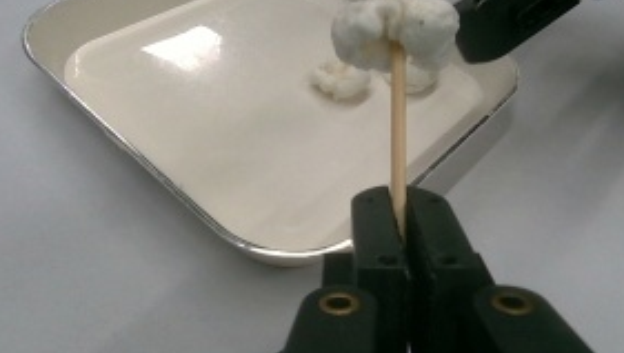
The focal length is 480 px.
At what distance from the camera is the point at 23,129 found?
174mm

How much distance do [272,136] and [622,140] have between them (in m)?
0.154

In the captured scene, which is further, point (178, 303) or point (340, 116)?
point (340, 116)

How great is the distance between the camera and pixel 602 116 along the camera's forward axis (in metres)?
0.214

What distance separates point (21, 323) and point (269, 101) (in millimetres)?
111

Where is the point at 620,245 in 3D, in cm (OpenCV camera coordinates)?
(11.3, 2.5, 16.7)

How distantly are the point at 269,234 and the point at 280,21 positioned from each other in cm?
11.8

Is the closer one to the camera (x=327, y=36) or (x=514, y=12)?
(x=514, y=12)

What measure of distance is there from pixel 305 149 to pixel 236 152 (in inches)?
0.98

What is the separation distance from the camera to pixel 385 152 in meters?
0.182

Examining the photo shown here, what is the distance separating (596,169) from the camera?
19.1 centimetres

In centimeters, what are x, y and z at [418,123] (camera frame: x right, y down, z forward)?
(4.3, -2.1, 19.4)

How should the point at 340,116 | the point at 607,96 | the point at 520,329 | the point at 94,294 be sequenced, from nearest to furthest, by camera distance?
the point at 520,329 → the point at 94,294 → the point at 340,116 → the point at 607,96

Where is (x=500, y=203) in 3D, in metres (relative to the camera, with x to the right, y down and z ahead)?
(0.070, 0.010, 0.175)

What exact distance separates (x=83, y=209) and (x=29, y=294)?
3.0 cm

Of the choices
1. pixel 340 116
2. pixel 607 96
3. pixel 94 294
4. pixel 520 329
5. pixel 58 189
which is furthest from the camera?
pixel 607 96

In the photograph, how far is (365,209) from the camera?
96 mm

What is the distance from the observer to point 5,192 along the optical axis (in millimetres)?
157

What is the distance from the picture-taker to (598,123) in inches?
8.28

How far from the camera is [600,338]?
14.3 cm

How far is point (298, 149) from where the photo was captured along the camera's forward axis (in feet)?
0.586

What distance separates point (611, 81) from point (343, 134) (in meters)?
0.150

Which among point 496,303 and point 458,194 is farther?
point 458,194
